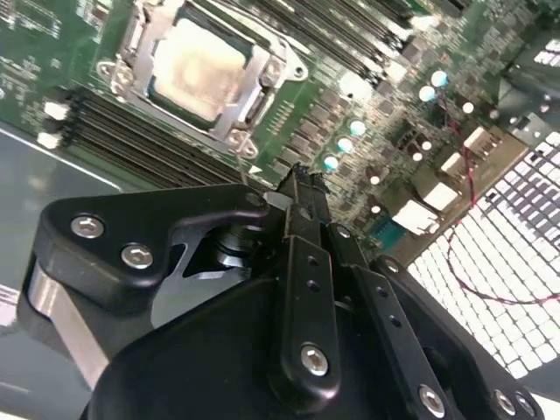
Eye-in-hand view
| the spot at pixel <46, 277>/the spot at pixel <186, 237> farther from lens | the spot at pixel <186, 237> |
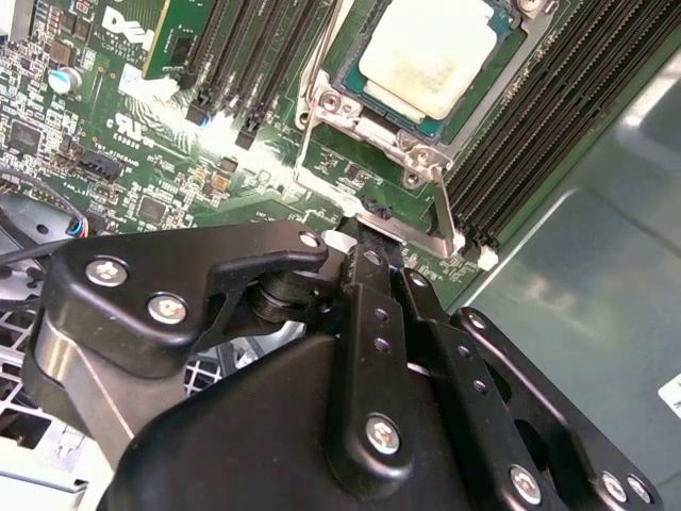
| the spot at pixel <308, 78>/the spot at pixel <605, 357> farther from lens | the spot at pixel <308, 78> |
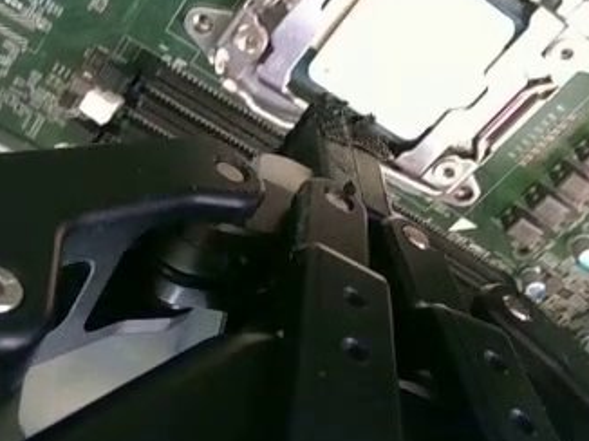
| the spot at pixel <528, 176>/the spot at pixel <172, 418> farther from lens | the spot at pixel <528, 176> |
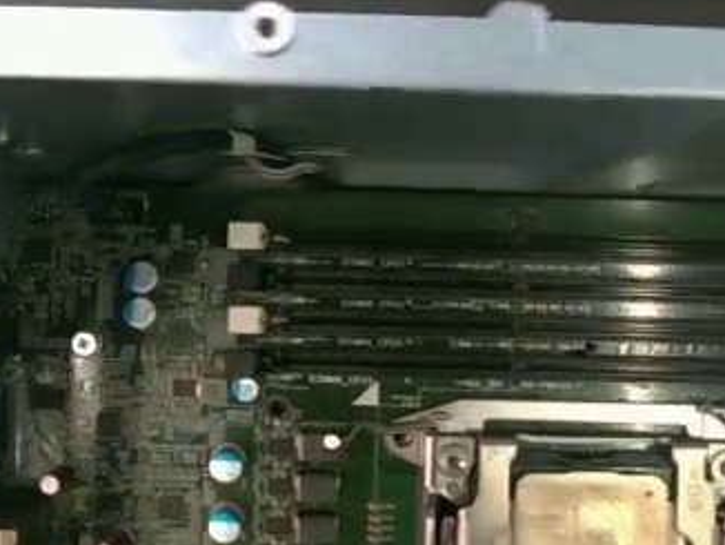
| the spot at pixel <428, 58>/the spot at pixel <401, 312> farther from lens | the spot at pixel <401, 312> |
